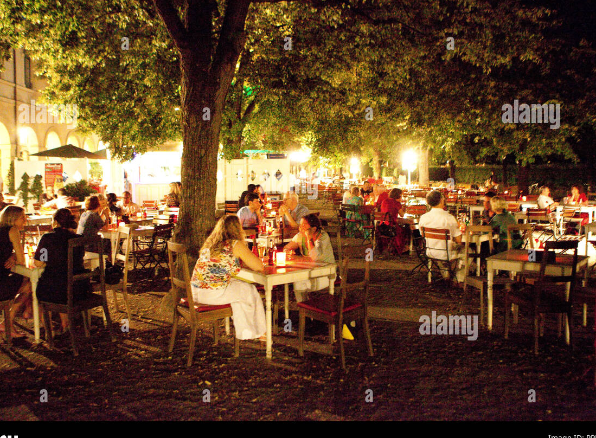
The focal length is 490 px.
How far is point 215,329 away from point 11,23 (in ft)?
25.2

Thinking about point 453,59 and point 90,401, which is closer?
point 90,401

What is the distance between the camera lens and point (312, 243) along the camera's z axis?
19.9 ft

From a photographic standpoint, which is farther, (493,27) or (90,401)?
(493,27)

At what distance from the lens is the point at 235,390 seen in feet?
14.2

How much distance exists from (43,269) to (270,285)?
2.55m

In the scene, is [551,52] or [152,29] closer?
[152,29]

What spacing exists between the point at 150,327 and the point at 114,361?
3.80 feet

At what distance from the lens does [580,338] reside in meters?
5.64

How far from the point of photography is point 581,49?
14496 millimetres

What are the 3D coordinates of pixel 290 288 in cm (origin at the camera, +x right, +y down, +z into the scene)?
(-11, 102, 717)

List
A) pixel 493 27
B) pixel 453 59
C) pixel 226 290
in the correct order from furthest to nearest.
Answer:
1. pixel 453 59
2. pixel 493 27
3. pixel 226 290

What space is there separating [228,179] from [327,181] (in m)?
15.9

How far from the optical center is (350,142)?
25069mm

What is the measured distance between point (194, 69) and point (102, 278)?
2.96 metres

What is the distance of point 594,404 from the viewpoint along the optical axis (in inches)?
160

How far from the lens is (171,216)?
10.2 m

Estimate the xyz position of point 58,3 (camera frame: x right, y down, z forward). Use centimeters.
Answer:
(-451, -405, 897)

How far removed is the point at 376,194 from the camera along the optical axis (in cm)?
1513

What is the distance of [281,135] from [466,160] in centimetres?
1206

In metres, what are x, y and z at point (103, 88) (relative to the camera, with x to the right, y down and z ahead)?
(-5.26, -3.53, 12.95)

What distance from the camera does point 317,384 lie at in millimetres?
4450
